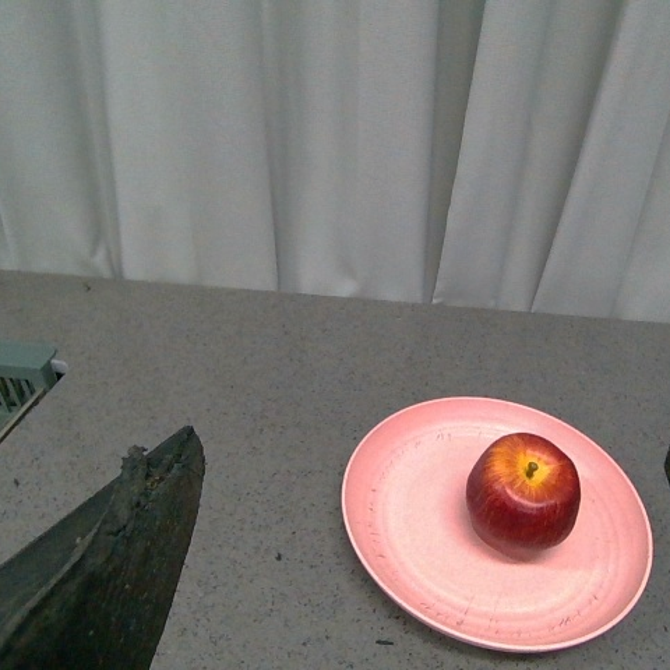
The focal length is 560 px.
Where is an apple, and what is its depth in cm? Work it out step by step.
Position in the image: (522, 489)
Endpoints: (490, 546), (556, 447)
Apparent size = √((556 − 490)² + (546 − 447)²) = 119 px
Actual size ≈ 8.2 cm
Depth = focal length × actual size ÷ apparent size = 560 × 8.2 ÷ 119 = 38.6 cm
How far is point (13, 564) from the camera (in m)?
0.066
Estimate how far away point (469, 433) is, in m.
0.500
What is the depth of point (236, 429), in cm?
51.1
